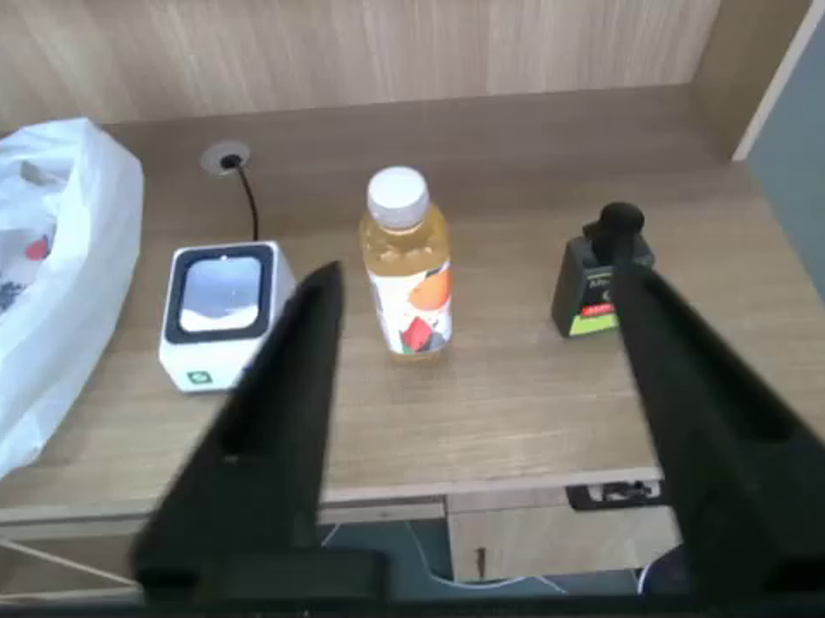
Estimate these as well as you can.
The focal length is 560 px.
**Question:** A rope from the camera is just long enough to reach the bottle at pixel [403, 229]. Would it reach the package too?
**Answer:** no

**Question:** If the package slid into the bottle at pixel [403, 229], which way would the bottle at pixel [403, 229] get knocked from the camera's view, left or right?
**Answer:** right

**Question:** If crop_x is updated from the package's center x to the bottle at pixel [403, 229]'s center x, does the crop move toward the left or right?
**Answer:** right

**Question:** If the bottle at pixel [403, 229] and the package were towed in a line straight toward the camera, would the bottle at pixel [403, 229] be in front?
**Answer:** yes

